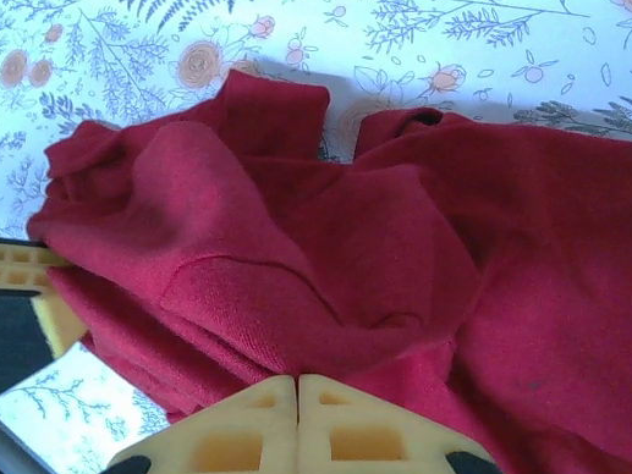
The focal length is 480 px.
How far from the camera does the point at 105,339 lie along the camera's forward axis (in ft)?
0.59

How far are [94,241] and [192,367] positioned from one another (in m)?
0.07

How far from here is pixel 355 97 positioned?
305 millimetres

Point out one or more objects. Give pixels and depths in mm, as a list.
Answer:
- cloth (410, 242): 219 mm

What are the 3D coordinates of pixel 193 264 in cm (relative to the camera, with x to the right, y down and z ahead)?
(-3.6, 0.8, 14.1)

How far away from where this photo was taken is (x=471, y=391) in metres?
0.24

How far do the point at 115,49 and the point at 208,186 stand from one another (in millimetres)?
280

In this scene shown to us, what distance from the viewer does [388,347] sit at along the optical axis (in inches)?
6.21

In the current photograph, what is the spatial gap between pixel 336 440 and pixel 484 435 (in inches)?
7.07

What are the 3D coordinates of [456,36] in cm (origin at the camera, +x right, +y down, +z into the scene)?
(8.5, -12.2, 28.7)

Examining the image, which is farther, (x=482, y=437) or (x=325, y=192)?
(x=325, y=192)

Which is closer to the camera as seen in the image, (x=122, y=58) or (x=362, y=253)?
(x=362, y=253)

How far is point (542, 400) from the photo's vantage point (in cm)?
22.5

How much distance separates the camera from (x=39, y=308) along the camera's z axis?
7.70 inches

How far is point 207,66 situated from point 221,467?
0.33 metres

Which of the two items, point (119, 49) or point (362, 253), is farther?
point (119, 49)

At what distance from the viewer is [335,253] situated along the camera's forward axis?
229 millimetres

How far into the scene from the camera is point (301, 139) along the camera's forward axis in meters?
0.29
